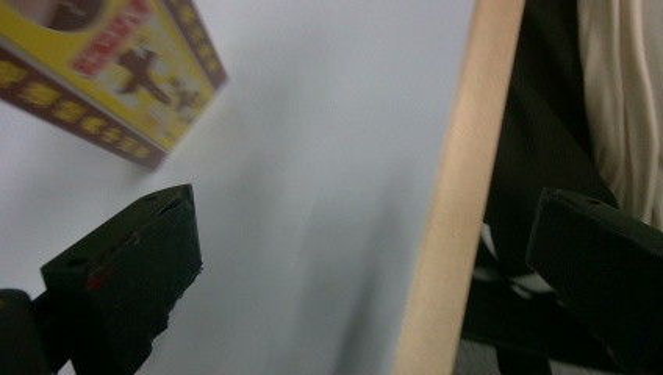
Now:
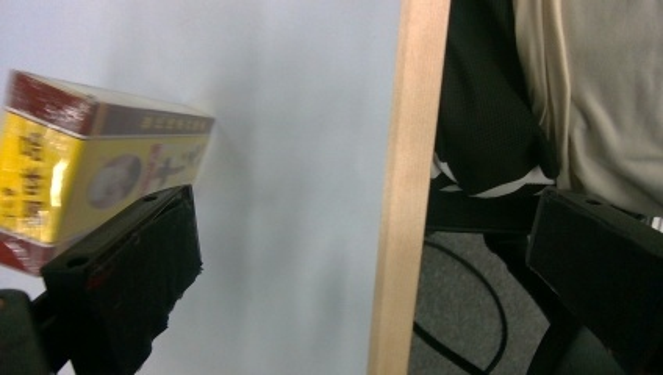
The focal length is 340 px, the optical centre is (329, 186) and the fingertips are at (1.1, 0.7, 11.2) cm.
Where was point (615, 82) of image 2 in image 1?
out of view
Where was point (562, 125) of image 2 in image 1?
[644, 194]
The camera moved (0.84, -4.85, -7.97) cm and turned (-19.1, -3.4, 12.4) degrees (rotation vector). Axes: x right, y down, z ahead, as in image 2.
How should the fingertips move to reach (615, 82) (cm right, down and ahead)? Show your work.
In image 1: out of view, so can't triangulate
Depth by eye ~ 21.1 cm
Right of the camera ~ 17.9 cm
Down from the camera ~ -6.6 cm
Offset = (right, down, depth) - fingertips = (17.9, -6.6, 21.1) - (1.1, 0.7, 11.2) = (16.8, -7.3, 9.9) cm
Is that point where the fingertips would close? no
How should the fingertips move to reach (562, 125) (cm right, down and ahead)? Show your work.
In image 1: (644, 194)
Lens distortion: small
Corrected for the turn = (644, 194) rotated by (19.1, 3.4, -12.4) degrees = (695, -9)
Disparity in y = -9 - 125 = -134 px
Pixels from centre = -9 - 186 = -195 px
Depth = (focal length * move down - pixels from centre * move ahead) / disparity = (340 * (-4.85) - (-195) * (-7.97)) / (-134) = (-1649 - 1554.15) / (-134) = -3203.15 / (-134) = 23.9 cm
Right of the camera ~ 16.5 cm
Down from the camera ~ -4.4 cm
Offset = (right, down, depth) - fingertips = (16.5, -4.4, 23.9) - (1.1, 0.7, 11.2) = (15.4, -5.1, 12.7) cm
Is that point where the fingertips would close? no
